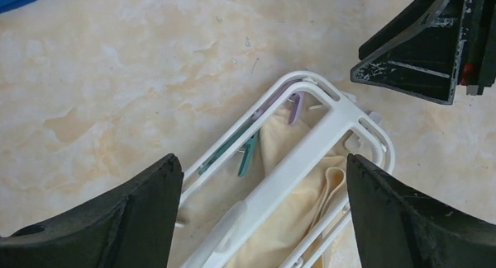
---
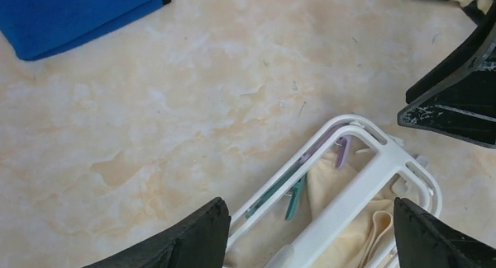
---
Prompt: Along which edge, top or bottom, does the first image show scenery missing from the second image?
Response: bottom

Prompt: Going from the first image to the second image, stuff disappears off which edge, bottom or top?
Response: bottom

